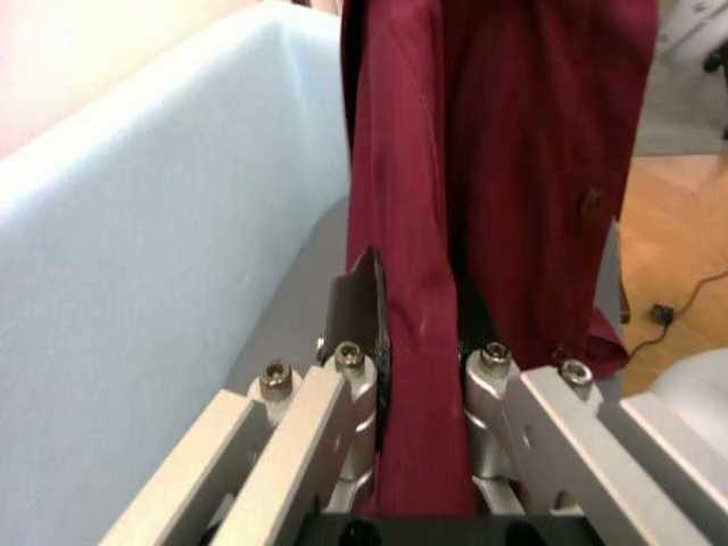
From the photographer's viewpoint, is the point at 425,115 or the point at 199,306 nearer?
the point at 425,115

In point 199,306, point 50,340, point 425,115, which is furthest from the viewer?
point 199,306

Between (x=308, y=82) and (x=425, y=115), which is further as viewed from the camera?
(x=308, y=82)

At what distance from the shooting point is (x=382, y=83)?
0.125m

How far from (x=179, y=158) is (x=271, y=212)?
0.217m

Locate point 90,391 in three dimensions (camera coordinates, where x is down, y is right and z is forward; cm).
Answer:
(11.4, -35.5, 48.2)

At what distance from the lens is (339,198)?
2.956 ft

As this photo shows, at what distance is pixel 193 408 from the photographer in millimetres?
622

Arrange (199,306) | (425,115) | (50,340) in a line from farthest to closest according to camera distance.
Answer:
(199,306) > (50,340) > (425,115)

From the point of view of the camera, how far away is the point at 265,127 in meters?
0.754

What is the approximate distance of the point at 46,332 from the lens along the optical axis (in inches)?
17.38

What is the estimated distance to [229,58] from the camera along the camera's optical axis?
0.679 meters

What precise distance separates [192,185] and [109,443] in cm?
31.2

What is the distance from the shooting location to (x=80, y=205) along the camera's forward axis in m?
0.476

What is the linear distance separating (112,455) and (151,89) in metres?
0.410

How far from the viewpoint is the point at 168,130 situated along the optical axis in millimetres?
577

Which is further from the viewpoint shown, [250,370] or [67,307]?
[250,370]

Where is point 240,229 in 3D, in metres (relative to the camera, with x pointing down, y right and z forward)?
(-0.067, -0.228, 0.700)

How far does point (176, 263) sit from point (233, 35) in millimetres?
352

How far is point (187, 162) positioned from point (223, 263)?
144 mm

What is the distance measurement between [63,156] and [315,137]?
0.489m

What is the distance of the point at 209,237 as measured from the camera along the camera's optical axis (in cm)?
64.0

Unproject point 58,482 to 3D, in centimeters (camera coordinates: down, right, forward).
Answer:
(19.3, -37.6, 45.6)
